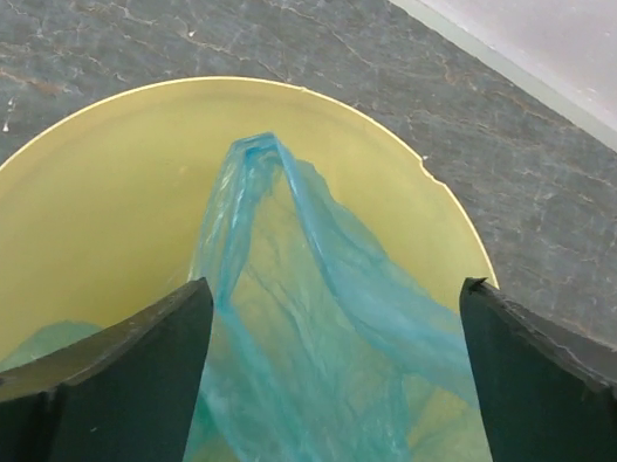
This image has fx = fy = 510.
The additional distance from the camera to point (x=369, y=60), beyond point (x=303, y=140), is 25.7 cm.
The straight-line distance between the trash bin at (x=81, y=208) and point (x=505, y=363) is 19.7 cm.
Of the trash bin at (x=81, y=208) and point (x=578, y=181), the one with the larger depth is point (x=578, y=181).
